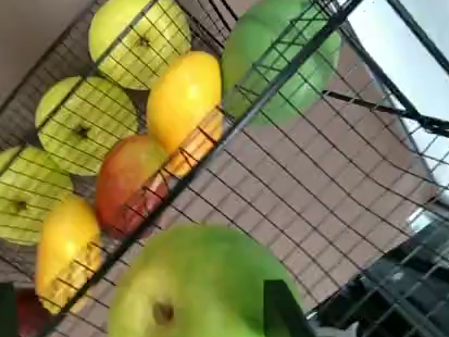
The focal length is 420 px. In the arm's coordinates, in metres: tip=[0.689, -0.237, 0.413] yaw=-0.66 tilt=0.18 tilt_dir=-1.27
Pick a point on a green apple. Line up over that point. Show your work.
Green apple: at (191, 317)
Spot straight below the gripper: (130, 205)
Offset right in the picture ≈ 0.016 m
Offset up in the picture ≈ -0.009 m
Picture right, in the arm's axes = (cos(yaw), sin(yaw)) = (cos(-0.66), sin(-0.66)) = (0.790, -0.613)
Picture up, in the arm's axes = (-sin(yaw), cos(yaw)) = (0.613, 0.790)
Move = offset right * picture right + offset up * picture up = 0.016 * (0.790, -0.613) + (-0.009) * (0.613, 0.790) = (0.007, -0.017) m
Goal = tip + move = (0.689, -0.237) + (0.007, -0.017) = (0.696, -0.254) m
Length of the move = sqrt(0.007^2 + (-0.017)^2) = 0.018 m
Lined up before moving (within 0.02 m)? 0.018 < 0.02, so yes
